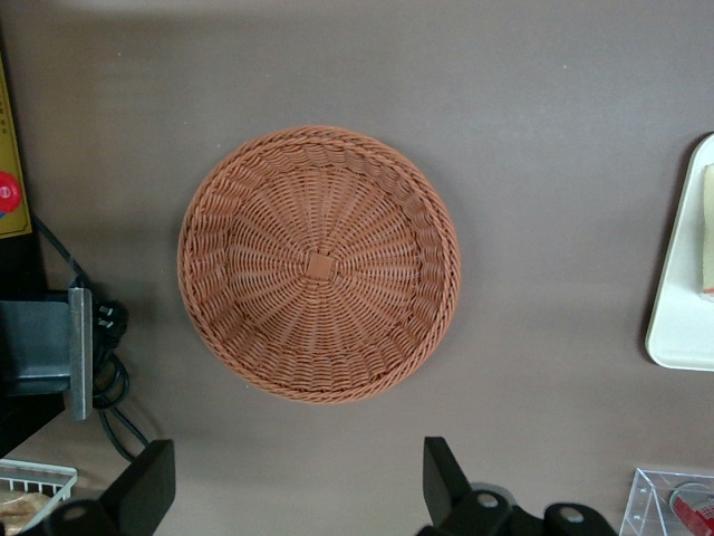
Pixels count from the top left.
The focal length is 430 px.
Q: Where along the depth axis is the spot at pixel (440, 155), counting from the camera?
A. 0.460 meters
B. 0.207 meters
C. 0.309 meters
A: A
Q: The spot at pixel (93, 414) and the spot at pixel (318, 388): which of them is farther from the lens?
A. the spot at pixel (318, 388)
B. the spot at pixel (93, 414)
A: B
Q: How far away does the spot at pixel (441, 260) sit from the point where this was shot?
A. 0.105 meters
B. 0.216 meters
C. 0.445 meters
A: C
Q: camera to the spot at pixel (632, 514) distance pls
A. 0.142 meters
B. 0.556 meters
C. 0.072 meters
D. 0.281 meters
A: B
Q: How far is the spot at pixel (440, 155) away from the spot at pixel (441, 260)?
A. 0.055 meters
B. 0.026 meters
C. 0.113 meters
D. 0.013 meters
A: C
